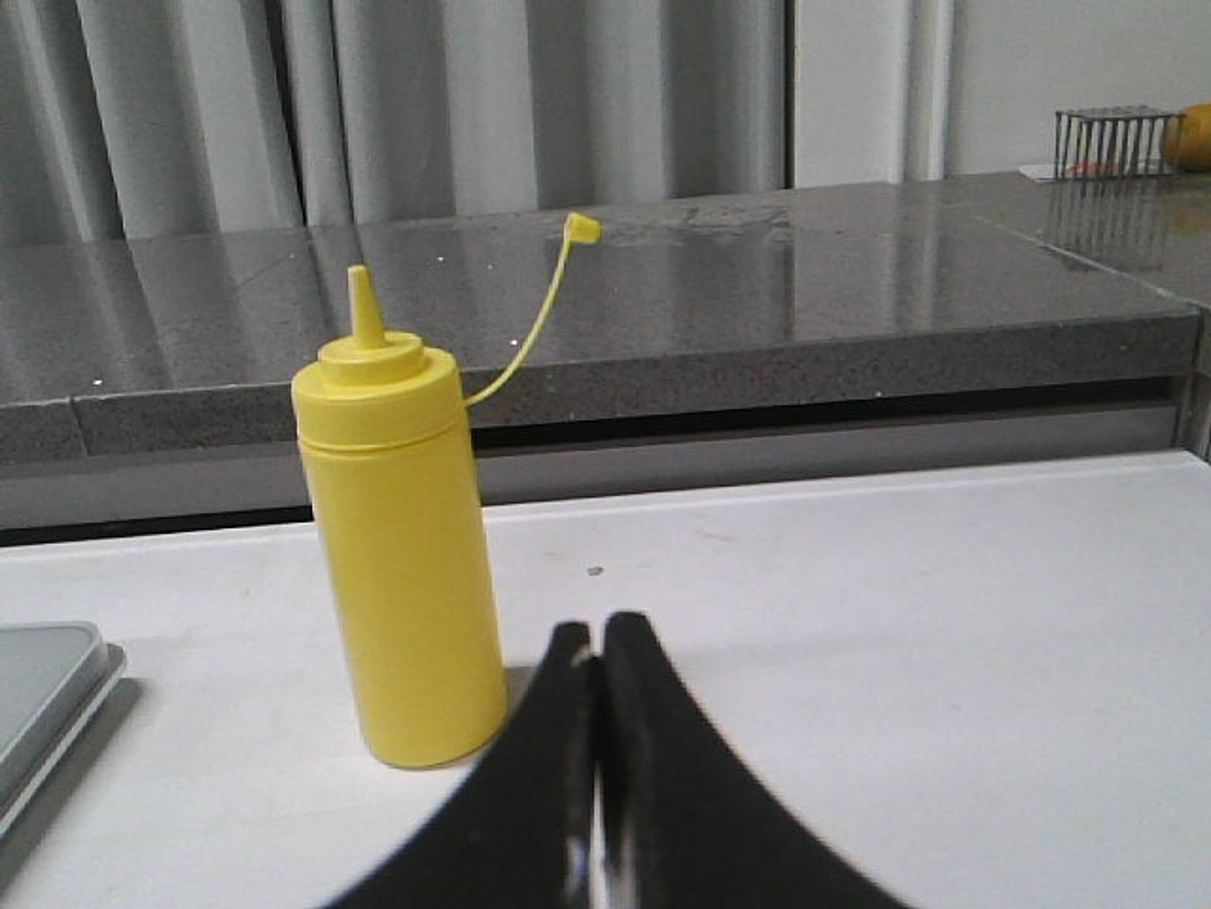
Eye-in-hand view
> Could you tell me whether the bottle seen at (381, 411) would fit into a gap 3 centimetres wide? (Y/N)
N
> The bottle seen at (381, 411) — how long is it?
approximately 20.1 centimetres
